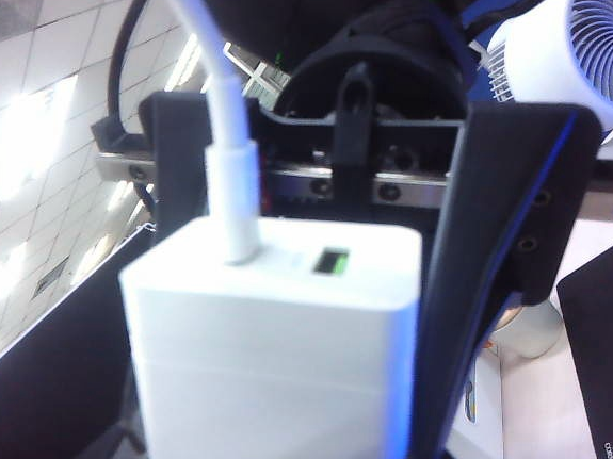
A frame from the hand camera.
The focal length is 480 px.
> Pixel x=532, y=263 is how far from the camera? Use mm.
About 129 millimetres.
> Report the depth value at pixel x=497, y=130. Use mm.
About 100 millimetres.
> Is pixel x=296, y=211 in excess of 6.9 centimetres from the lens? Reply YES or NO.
YES.
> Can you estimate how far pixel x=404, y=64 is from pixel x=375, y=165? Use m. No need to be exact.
About 0.03 metres.
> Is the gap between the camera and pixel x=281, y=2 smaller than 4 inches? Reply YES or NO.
NO.
